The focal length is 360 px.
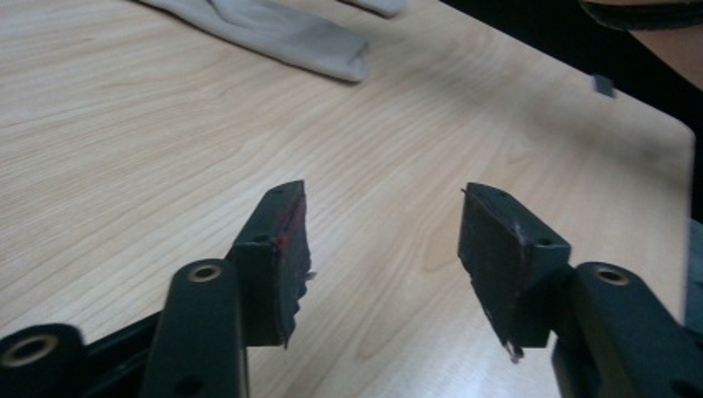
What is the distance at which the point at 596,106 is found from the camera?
356 millimetres

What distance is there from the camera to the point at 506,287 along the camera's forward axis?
8.2 centimetres

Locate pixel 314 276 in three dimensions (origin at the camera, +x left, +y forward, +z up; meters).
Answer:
(0.018, 0.172, -0.037)

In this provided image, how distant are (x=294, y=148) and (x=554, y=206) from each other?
0.179 metres

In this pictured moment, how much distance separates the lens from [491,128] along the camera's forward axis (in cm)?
29.1

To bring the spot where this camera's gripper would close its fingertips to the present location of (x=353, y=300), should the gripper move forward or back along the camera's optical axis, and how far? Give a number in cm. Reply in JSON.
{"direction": "forward", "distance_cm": 5.5}

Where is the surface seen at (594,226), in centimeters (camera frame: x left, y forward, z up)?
(-16.2, 23.8, -1.8)

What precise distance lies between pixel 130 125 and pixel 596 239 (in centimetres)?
29.7

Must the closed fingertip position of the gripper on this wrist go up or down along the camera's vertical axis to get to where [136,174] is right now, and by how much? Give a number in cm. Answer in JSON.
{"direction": "up", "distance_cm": 2.0}

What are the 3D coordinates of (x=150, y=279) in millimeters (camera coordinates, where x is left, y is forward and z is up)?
(87, 155, -35)

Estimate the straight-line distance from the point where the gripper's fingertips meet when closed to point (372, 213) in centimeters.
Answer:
9.3

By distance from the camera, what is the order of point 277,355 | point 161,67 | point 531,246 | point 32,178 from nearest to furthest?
point 531,246
point 277,355
point 32,178
point 161,67

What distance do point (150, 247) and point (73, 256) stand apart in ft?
0.096

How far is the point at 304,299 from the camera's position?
163 mm

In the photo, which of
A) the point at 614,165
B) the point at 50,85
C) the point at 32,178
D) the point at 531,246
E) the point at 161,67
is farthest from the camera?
the point at 614,165

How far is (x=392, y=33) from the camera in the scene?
0.370 metres

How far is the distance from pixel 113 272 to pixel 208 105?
126mm

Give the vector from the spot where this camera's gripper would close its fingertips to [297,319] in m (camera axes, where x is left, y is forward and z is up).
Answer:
(0.033, 0.043, -0.045)

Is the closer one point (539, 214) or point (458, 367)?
point (458, 367)

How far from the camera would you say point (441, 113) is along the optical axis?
0.290m

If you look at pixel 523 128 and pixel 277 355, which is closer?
pixel 277 355

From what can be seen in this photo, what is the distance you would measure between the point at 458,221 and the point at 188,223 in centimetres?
15.0

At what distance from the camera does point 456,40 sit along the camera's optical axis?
393mm

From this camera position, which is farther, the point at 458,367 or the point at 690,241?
the point at 690,241

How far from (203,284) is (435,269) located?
0.469 feet

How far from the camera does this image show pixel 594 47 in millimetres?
438

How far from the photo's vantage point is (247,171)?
0.207m
